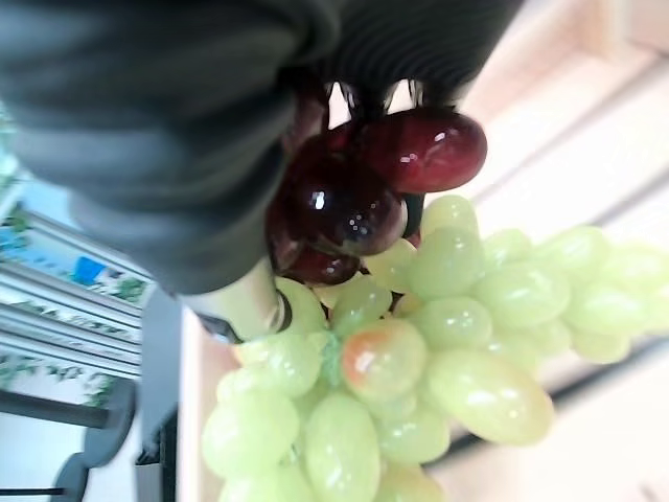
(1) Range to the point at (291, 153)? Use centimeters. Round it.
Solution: 9 centimeters from the camera.
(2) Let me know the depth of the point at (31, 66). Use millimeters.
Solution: The point at (31, 66) sits about 38 millimeters away.
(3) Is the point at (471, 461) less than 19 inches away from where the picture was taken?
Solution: Yes.
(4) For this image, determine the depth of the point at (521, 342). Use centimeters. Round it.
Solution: Somewhere near 13 centimeters.
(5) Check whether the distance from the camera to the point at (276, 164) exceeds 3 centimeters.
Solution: Yes.
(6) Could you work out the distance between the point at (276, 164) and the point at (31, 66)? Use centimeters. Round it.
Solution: approx 4 centimeters
